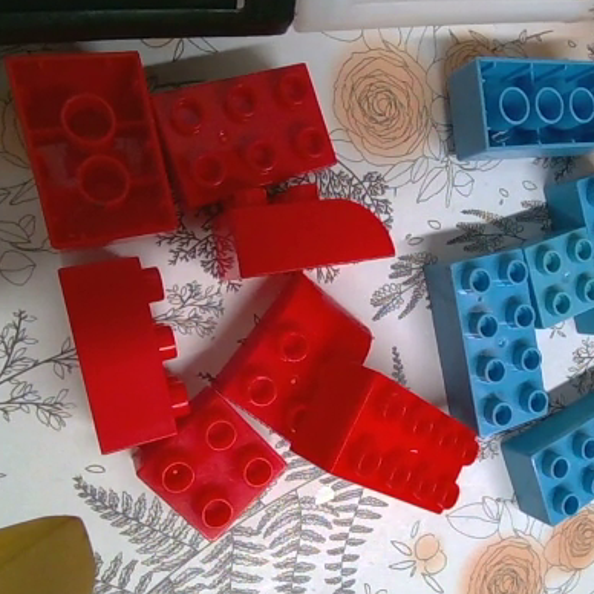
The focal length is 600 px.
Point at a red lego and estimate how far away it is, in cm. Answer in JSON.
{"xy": [83, 104], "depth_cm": 15.4}
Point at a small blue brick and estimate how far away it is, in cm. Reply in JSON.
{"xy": [590, 446], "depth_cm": 23.4}
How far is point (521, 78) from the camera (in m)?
0.216
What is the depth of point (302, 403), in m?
0.181
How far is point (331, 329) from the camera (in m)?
0.190
